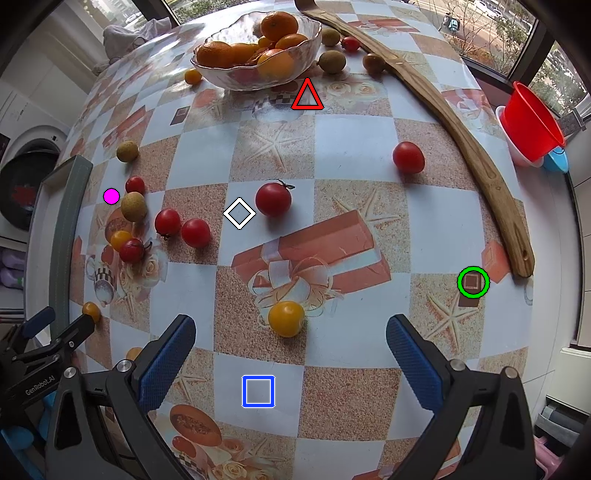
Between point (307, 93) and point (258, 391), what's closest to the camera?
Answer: Point (258, 391)
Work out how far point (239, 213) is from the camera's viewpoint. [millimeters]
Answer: 160mm
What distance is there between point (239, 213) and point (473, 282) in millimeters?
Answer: 178mm
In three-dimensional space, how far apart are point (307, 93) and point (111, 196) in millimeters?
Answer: 237mm
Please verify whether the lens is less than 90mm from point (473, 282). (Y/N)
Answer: N
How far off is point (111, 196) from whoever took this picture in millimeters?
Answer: 196mm
